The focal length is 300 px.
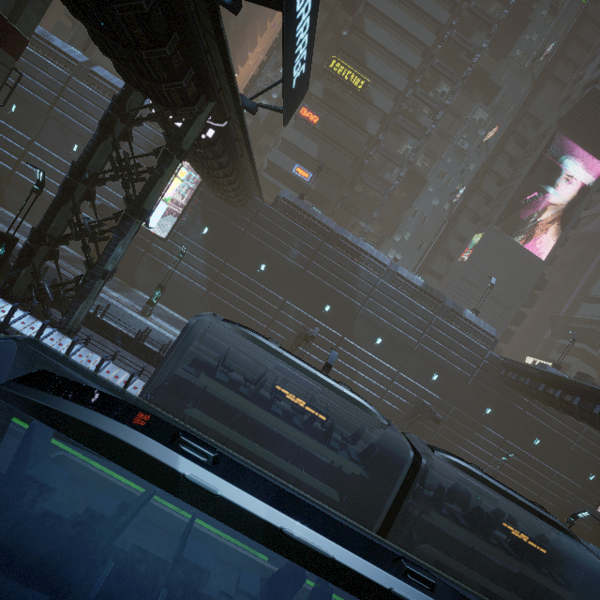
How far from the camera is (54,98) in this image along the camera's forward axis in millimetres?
23984

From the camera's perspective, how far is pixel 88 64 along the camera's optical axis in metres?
24.8

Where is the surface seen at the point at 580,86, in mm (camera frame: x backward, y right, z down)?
(-37250, 34864, -26482)

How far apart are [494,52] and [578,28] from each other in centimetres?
1354

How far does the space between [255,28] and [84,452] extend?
6242 centimetres

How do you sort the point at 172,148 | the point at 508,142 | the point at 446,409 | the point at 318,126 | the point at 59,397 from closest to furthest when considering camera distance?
the point at 59,397 < the point at 172,148 < the point at 446,409 < the point at 318,126 < the point at 508,142

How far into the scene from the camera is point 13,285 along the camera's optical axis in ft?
39.5

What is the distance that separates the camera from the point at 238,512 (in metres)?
2.84

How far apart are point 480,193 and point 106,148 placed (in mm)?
44295

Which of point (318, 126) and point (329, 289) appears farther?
point (318, 126)

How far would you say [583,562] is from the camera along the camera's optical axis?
10789 millimetres

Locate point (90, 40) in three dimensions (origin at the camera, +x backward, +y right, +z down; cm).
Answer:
(-2738, -1912, -2365)

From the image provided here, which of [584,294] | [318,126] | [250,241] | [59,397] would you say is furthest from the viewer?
[584,294]

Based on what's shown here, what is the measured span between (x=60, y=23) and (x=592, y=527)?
77.0m

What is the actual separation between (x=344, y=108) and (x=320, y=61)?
8.37 meters

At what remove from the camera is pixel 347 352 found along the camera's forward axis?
26.5 meters

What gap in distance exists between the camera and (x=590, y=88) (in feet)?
115

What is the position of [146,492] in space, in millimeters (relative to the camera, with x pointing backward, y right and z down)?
(-3732, -1907, 2397)

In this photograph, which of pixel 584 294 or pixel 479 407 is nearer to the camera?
pixel 479 407

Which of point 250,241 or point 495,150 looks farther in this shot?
point 495,150

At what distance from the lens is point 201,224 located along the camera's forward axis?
25328 mm

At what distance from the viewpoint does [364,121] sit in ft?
114

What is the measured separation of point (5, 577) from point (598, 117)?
56.4 metres
